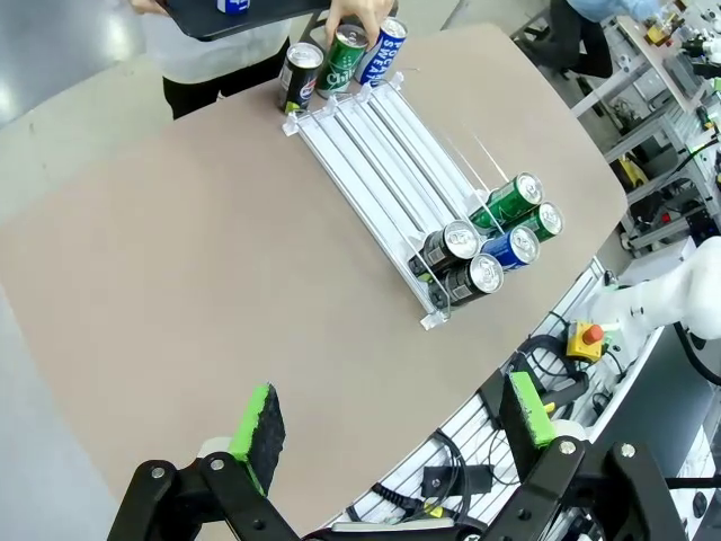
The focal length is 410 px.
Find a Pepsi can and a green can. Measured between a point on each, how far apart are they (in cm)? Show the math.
Pepsi can: pixel (516, 248), depth ≈ 50.6 cm
Green can: pixel (509, 202), depth ≈ 56.0 cm
Gap across the image ≈ 7.2 cm
Depth gap = 56.0 - 50.6 = 5.4 cm
Straight-line distance = sqrt(gap across the image^2 + depth gap^2) = sqrt(7.2^2 + 5.4^2) = 9.0 cm
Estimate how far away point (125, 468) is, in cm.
41.3
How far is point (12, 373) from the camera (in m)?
0.99
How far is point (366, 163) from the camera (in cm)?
62.4
